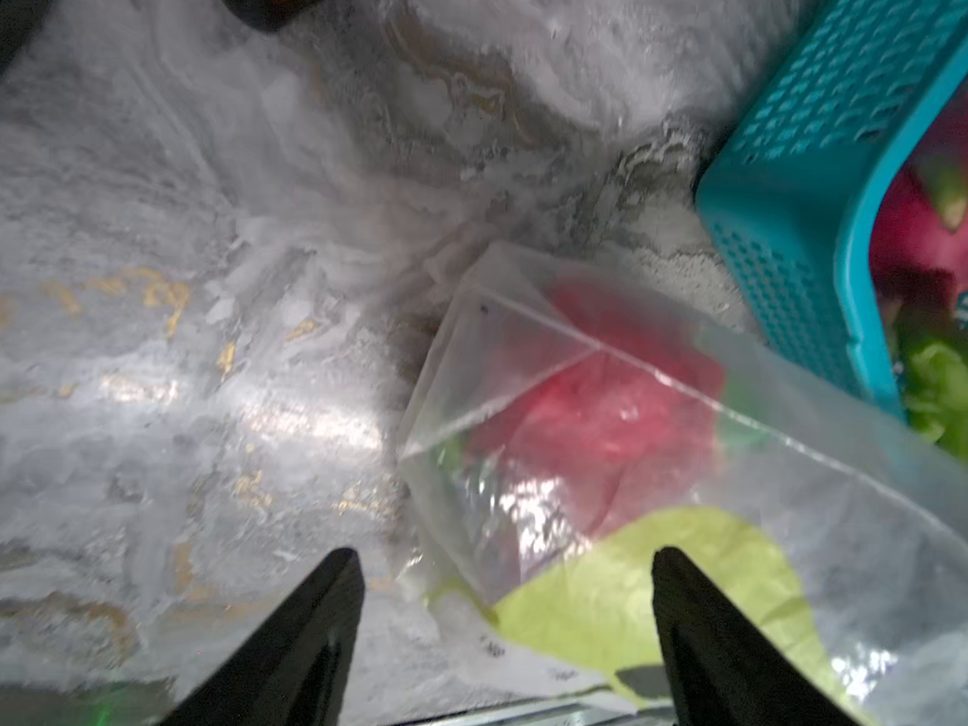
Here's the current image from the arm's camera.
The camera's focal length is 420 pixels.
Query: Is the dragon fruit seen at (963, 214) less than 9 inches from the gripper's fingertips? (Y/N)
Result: N.
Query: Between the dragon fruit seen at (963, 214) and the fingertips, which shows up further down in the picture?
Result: The fingertips.
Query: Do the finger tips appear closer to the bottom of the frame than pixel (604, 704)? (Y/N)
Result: N.
